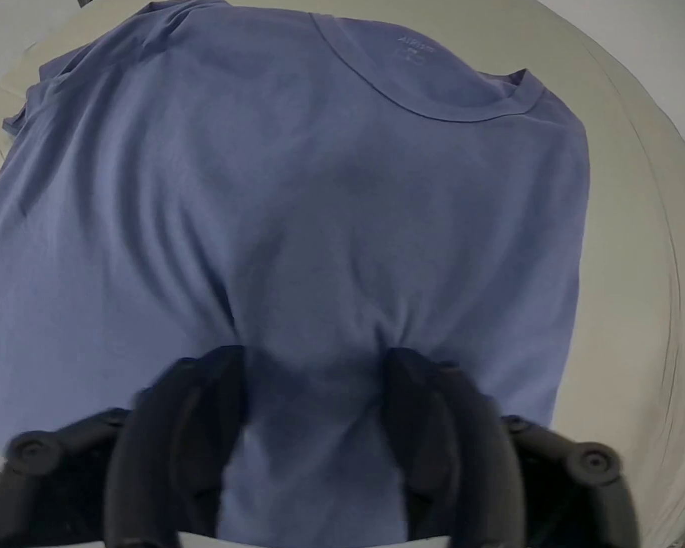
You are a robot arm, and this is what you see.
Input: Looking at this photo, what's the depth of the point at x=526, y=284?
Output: 0.130 metres.
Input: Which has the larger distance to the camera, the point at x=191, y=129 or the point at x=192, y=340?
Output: The point at x=191, y=129.
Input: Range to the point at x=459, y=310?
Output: 0.124 metres.
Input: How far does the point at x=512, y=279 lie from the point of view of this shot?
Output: 0.129 metres.
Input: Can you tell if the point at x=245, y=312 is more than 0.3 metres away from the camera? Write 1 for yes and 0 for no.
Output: 0
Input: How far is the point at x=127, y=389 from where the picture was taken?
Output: 0.096 metres.
